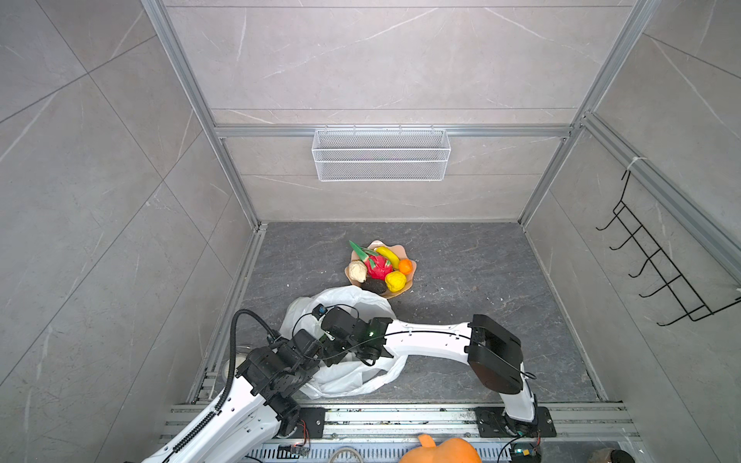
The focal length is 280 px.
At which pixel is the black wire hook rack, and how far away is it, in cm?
(695, 307), 59.4 cm
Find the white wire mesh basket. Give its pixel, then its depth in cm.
(417, 158), 89.7 cm
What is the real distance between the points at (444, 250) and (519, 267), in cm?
29.3
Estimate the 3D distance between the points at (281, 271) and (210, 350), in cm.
34.0
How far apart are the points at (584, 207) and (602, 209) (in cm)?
6.5
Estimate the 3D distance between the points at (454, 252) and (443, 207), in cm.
21.0
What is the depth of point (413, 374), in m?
0.835
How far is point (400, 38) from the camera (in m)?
0.739
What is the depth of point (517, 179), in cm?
110.0
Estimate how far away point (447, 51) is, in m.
0.769
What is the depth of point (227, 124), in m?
0.923
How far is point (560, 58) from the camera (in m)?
0.786
